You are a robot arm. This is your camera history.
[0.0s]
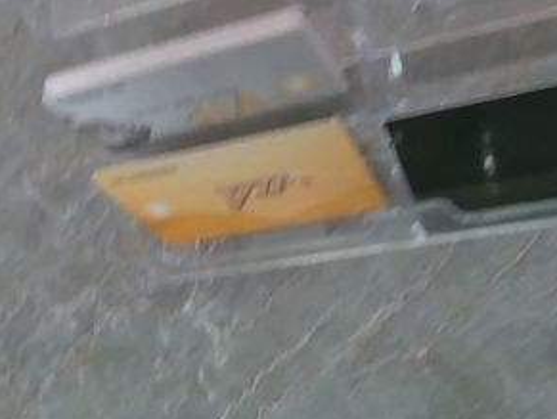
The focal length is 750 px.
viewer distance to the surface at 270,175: 23.8 centimetres
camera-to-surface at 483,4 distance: 25.7 centimetres
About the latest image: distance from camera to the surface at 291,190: 24.6 centimetres
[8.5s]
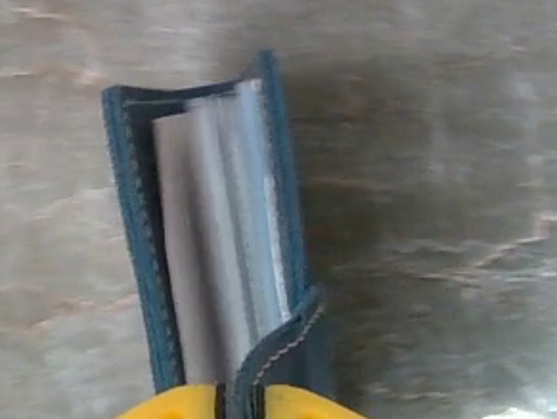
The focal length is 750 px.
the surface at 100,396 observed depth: 25.6 centimetres
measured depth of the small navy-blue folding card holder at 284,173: 14.2 centimetres
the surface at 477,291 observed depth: 16.9 centimetres
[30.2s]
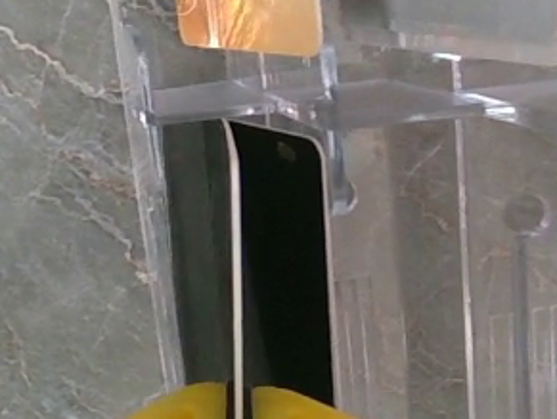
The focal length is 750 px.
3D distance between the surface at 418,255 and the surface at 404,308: 1.2 centimetres
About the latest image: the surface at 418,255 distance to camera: 16.2 centimetres
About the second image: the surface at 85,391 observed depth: 26.0 centimetres
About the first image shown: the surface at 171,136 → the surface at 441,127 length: 8.8 centimetres
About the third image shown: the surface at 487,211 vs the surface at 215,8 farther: The surface at 487,211
